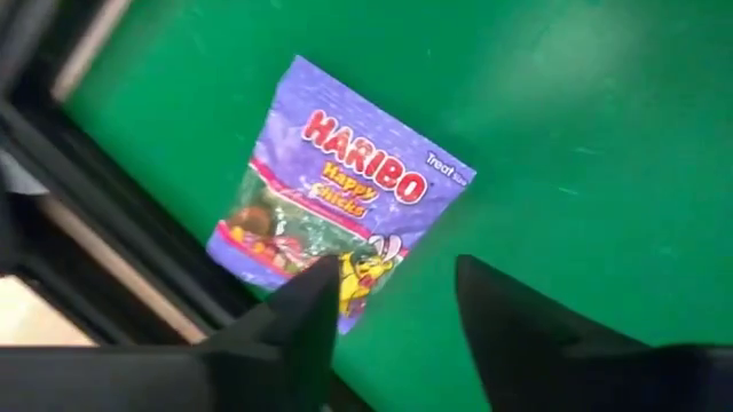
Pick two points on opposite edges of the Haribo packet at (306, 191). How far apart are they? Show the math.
True span ≈ 7.4 cm
Edge pixels: (251, 155), (406, 257)
Apparent span = √((406 − 251)² + (257 − 155)²) = 186 px
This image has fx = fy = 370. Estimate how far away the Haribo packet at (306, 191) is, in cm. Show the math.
Distance from the camera = focal length × true span ÷ apparent span = 370 × 7.4 ÷ 186 = 14.7 cm
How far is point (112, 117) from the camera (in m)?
0.154
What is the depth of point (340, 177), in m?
0.140
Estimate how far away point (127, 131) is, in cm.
15.5
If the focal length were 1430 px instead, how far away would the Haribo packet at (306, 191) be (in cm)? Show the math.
Distance from the camera = focal length × true span ÷ apparent span = 1430 × 7.4 ÷ 186 = 56.9 cm
